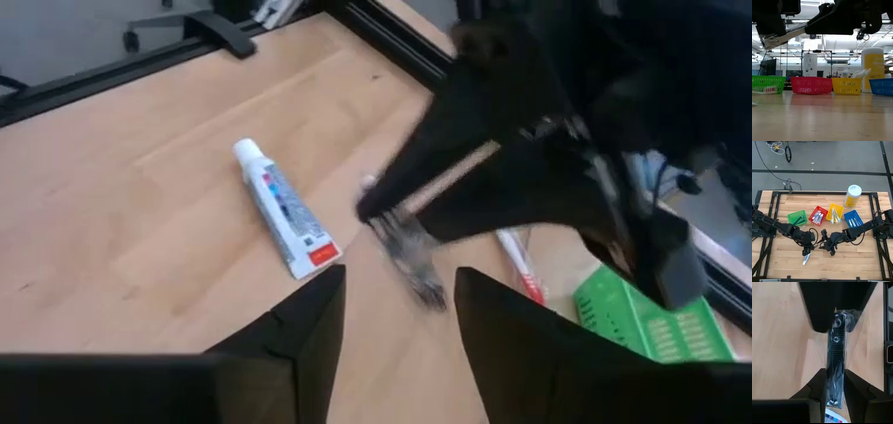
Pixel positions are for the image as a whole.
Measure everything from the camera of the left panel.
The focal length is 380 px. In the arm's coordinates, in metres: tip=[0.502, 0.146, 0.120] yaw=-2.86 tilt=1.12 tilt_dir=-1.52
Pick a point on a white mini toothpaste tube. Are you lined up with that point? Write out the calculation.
White mini toothpaste tube: pixel (283, 209)
Going straight down, the gripper lands at: (286, 396)
Gap right in the image ≈ -0.024 m
Gap up in the image ≈ 0.107 m
Image right, in the arm's axes = (cos(yaw), sin(yaw)) = (cos(-2.86), sin(-2.86)) = (-0.961, -0.278)
Image up, in the arm's axes = (-sin(yaw), cos(yaw)) = (0.278, -0.961)
Move = gap right · image right + gap up · image up = -0.024 · (-0.961, -0.278) + 0.107 · (0.278, -0.961) = (0.053, -0.096) m
New position = tip + move = (0.502, 0.146) + (0.053, -0.096) = (0.555, 0.050) m
Distance to move = √(0.053² + (-0.096)²) = 0.110 m
Lined up (within 0.02 m)? 0.110 ≥ 0.02, so no
